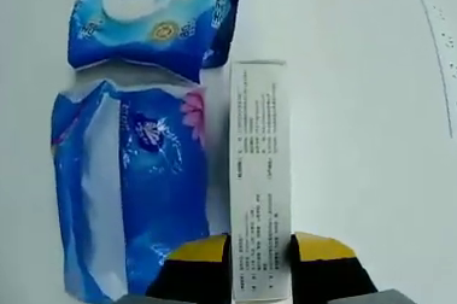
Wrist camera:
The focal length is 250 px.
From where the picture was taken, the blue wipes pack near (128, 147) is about 10 centimetres away.
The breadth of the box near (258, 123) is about 3 centimetres.
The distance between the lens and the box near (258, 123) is 12 centimetres.
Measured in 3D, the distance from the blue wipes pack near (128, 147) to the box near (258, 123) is 6 centimetres.
